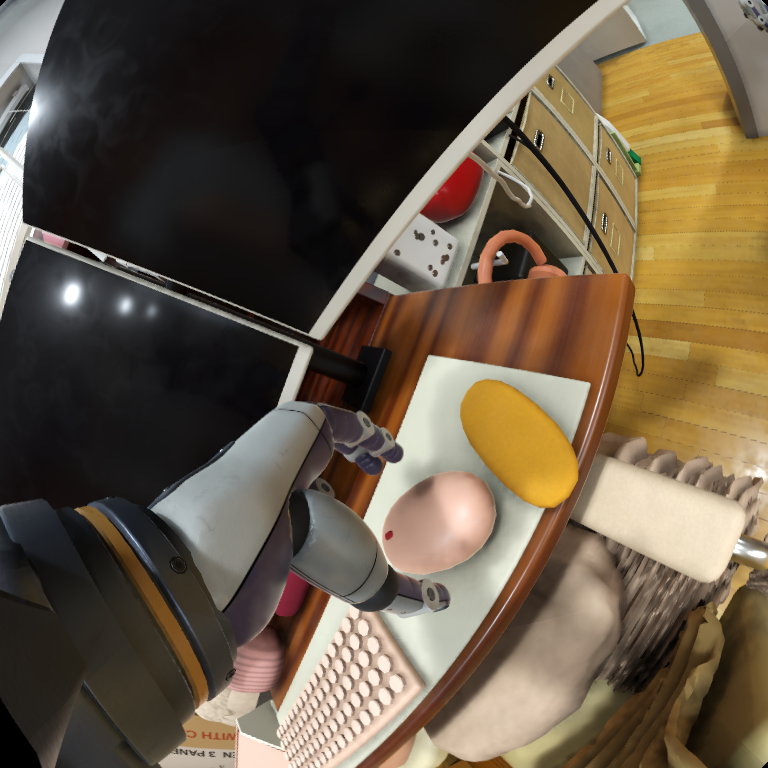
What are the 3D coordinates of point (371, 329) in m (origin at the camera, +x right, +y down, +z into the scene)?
(-0.018, -0.077, 0.454)

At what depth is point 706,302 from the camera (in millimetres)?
579

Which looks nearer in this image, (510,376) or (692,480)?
(510,376)

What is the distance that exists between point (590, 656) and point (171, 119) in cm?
56.3

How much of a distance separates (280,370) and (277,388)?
0.050 feet

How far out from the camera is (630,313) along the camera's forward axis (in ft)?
0.523

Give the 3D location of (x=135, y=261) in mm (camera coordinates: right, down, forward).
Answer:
(-181, -89, 176)

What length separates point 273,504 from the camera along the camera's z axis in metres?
0.081

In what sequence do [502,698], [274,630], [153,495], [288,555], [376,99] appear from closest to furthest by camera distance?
[288,555] < [376,99] < [153,495] < [502,698] < [274,630]

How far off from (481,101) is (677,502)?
277mm

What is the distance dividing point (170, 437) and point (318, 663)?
287mm

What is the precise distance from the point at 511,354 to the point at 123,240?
29.5 cm

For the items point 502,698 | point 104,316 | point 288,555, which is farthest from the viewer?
point 502,698

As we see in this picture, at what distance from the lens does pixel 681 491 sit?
147mm

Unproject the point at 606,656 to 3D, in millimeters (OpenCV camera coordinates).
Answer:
(248, 303, 208)

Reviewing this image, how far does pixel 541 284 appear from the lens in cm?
21.6

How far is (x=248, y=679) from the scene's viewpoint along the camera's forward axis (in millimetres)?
303

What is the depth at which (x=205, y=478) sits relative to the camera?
0.077 meters

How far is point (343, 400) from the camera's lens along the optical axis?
423 millimetres

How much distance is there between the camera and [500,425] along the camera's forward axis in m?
0.185

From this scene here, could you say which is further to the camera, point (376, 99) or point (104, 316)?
point (104, 316)

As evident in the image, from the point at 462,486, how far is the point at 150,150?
0.277 m

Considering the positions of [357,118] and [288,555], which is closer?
[288,555]
